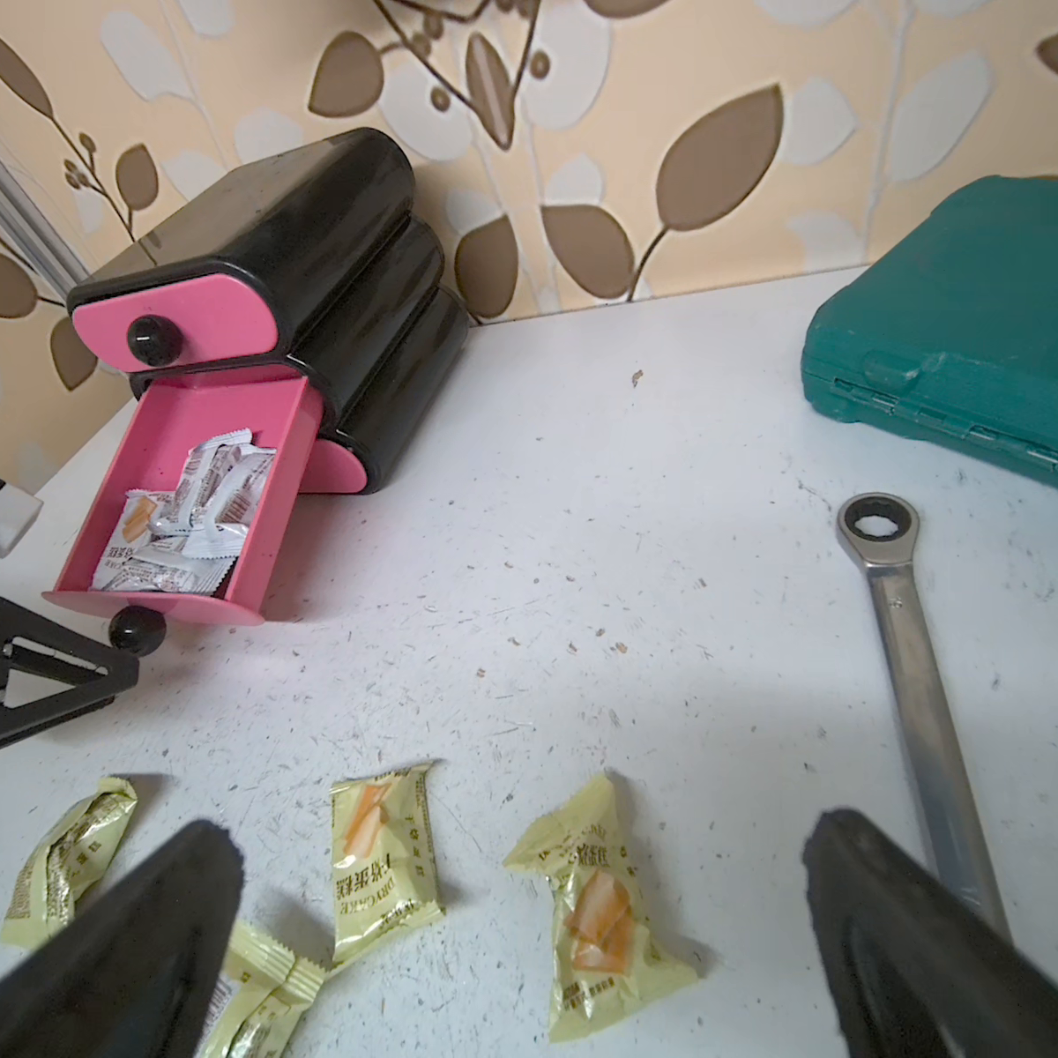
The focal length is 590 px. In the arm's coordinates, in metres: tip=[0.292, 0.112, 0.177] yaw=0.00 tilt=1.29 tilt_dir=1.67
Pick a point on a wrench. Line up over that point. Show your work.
Wrench: at (951, 828)
Spot straight below the gripper: (667, 1040)
Offset right in the image ~ 0.113 m
Offset up in the image ~ 0.052 m
Image right, in the arm's axes = (cos(yaw), sin(yaw)) = (cos(0.00), sin(0.00)) = (1.000, 0.000)
Image up, in the arm's axes = (-sin(yaw), cos(yaw)) = (0.000, 1.000)
Move = offset right * image right + offset up * image up = 0.113 * (1.000, 0.000) + 0.052 * (0.000, 1.000) = (0.113, 0.052) m
New position = tip + move = (0.292, 0.112) + (0.113, 0.052) = (0.405, 0.164) m
Distance to move = sqrt(0.113**2 + 0.052**2) = 0.124 m
Already lined up (within 0.02 m)? 0.124 >= 0.02, so no
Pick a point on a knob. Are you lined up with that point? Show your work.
Knob: at (152, 336)
Spot straight below the gripper: (667, 1040)
Offset right in the image ~ -0.252 m
Offset up in the image ~ 0.321 m
Image right, in the arm's axes = (cos(yaw), sin(yaw)) = (cos(0.00), sin(0.00)) = (1.000, 0.000)
Image up, in the arm's axes = (-sin(yaw), cos(yaw)) = (0.000, 1.000)
Move = offset right * image right + offset up * image up = -0.252 * (1.000, 0.000) + 0.321 * (0.000, 1.000) = (-0.252, 0.321) m
New position = tip + move = (0.292, 0.112) + (-0.252, 0.321) = (0.040, 0.433) m
Distance to move = sqrt((-0.252)**2 + 0.321**2) = 0.408 m
Lined up (within 0.02 m)? 0.408 >= 0.02, so no
